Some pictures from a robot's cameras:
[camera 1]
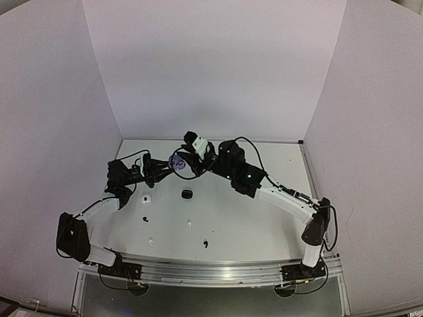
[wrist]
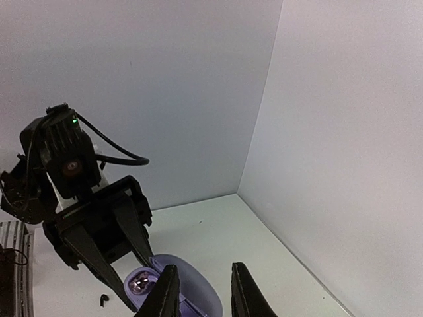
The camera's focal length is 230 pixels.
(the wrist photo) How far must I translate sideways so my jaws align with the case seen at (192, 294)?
left by 0.8 cm
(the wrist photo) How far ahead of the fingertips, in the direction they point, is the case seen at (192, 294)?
0.9 cm
